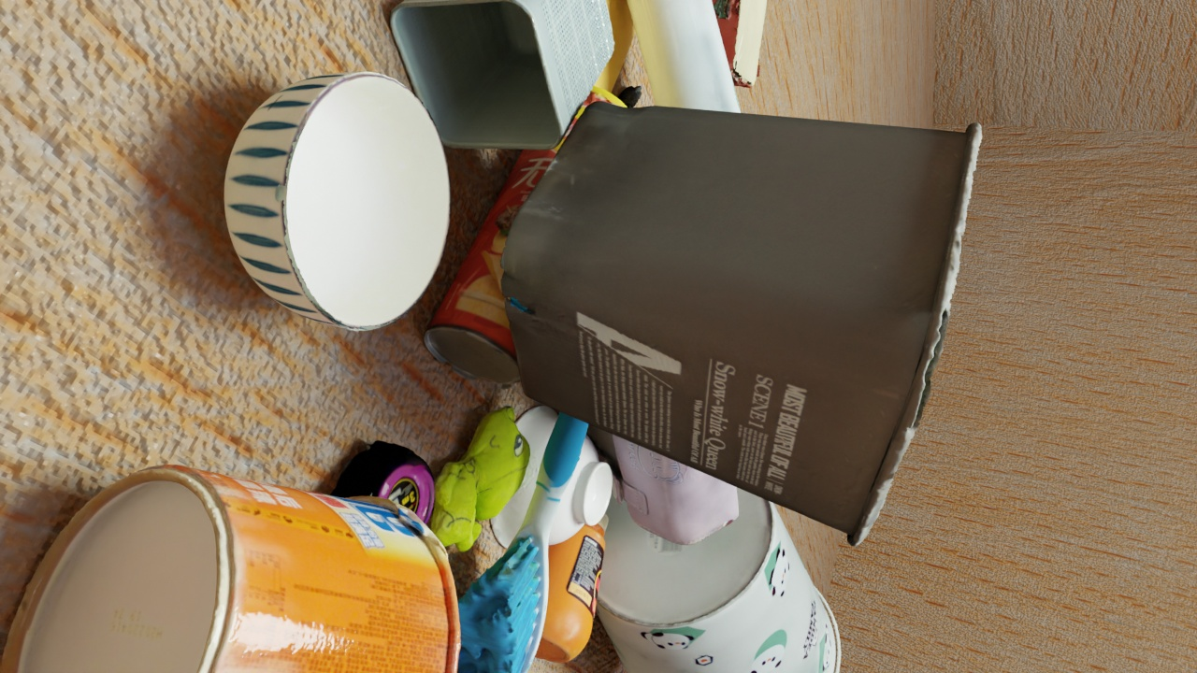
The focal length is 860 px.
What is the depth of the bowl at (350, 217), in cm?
40.3
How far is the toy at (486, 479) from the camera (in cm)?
60.1
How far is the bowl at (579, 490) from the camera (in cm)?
68.2
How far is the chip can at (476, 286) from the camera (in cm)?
58.0
